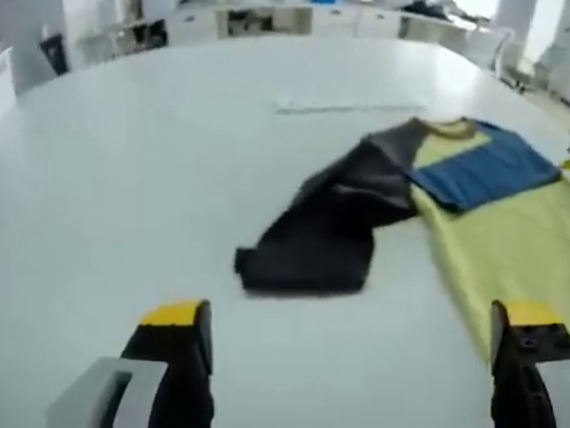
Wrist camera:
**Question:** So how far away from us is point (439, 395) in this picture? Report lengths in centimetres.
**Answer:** 15.8 cm

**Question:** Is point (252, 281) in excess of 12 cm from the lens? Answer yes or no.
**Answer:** yes

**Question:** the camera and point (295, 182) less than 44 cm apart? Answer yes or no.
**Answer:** yes

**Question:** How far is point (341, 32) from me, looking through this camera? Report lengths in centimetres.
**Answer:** 193.1 cm

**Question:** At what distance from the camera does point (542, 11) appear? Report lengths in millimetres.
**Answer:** 1879 mm

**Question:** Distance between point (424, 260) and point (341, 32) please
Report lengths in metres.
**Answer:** 2.279 m

